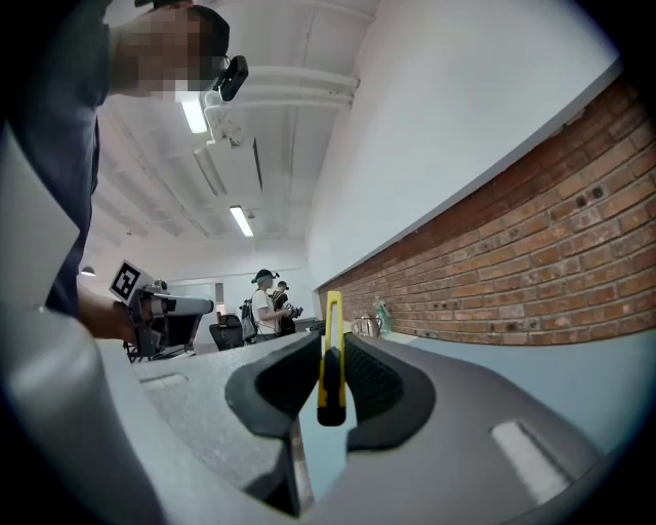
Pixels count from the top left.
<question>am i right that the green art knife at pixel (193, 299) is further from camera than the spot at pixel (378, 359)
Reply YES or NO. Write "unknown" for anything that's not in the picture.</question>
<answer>unknown</answer>
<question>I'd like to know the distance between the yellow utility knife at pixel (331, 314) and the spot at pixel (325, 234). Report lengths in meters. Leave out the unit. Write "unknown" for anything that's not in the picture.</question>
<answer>2.22</answer>
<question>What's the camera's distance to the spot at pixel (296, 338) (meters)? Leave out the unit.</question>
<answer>0.10</answer>
